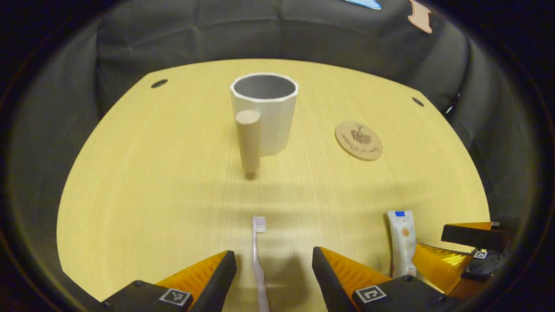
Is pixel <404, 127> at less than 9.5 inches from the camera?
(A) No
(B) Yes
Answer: (A) No
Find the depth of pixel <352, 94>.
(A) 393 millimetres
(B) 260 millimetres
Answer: (A) 393 millimetres
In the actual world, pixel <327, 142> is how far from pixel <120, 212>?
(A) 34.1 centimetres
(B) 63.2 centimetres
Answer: (A) 34.1 centimetres
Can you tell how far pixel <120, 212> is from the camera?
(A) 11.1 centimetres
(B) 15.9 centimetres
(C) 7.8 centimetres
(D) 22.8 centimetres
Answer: (B) 15.9 centimetres
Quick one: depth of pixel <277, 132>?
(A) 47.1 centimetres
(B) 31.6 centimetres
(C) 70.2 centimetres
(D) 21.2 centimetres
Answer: (D) 21.2 centimetres
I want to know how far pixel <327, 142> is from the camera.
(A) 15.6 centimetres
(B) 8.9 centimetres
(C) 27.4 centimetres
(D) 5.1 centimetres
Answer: (C) 27.4 centimetres
